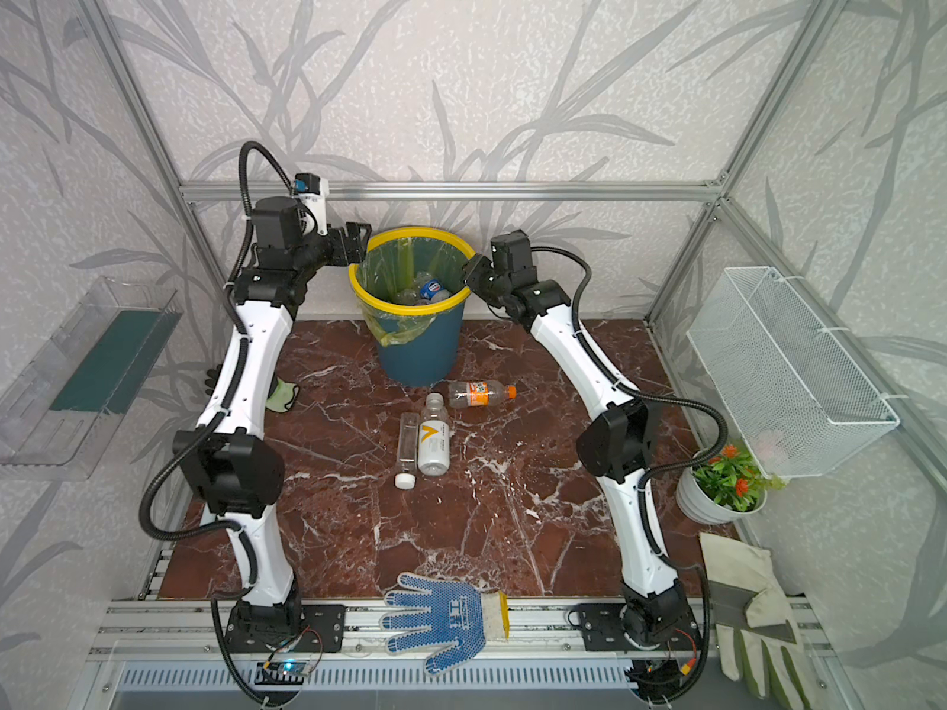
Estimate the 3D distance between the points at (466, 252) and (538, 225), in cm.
24.1
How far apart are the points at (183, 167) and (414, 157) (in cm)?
49.6
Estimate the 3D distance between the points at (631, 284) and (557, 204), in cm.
35.7
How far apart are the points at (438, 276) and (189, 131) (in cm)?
60.2
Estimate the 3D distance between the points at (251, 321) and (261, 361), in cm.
5.8
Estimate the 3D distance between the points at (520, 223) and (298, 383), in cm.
67.9
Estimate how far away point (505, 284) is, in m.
0.73
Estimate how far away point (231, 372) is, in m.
0.52
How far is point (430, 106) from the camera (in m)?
0.86
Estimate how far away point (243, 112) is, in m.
0.86
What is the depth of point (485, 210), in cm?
103.7
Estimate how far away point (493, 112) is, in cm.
87.4
